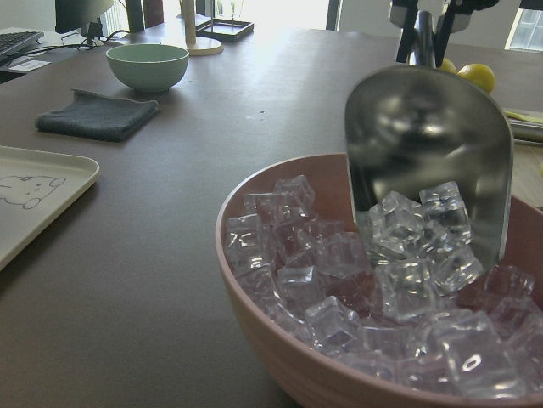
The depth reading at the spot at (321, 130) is 57.2 cm.
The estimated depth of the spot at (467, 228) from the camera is 21.4 cm.
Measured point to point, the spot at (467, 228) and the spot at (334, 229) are 9.6 cm apart.
